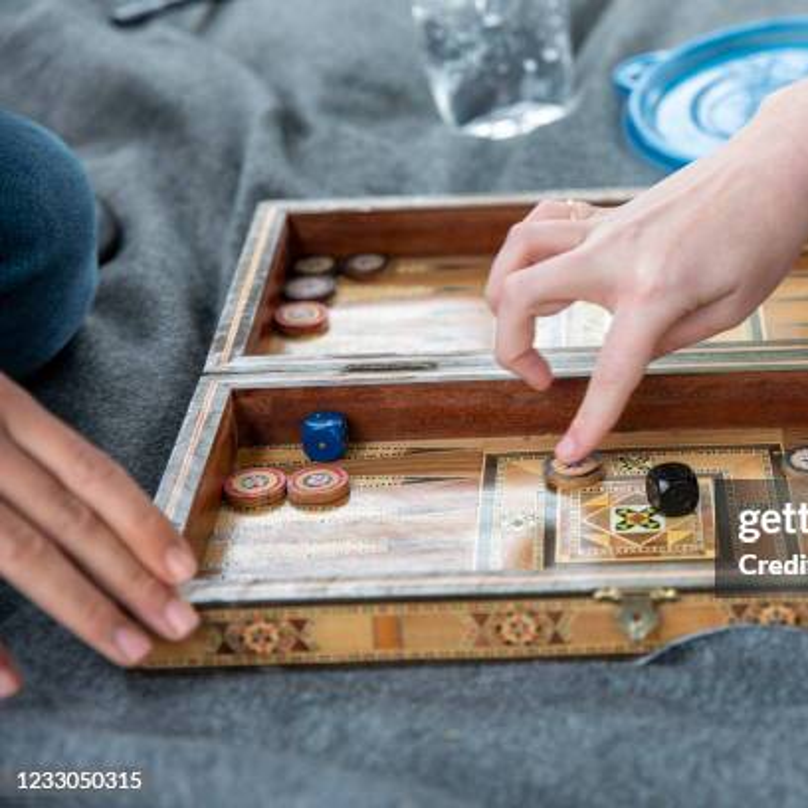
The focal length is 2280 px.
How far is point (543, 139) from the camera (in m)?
1.304
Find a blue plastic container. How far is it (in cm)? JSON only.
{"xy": [725, 80], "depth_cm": 133.1}
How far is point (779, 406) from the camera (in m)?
0.998
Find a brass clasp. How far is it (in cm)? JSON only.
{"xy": [636, 608], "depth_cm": 86.2}
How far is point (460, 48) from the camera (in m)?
1.388
